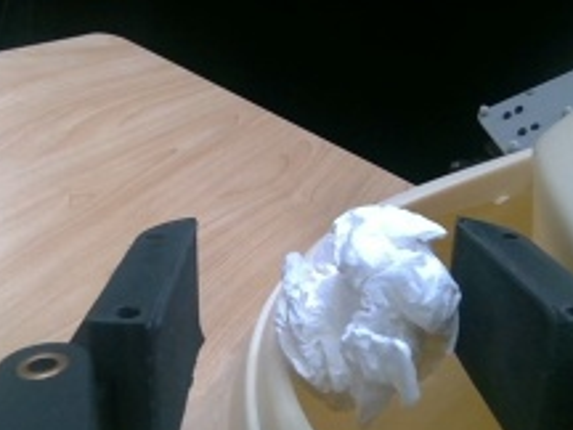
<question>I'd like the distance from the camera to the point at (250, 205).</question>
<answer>about 40.3 cm</answer>
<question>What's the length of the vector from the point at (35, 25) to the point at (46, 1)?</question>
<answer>about 6.9 cm</answer>
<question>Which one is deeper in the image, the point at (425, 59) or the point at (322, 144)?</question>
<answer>the point at (425, 59)</answer>
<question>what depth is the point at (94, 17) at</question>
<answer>about 132.5 cm</answer>
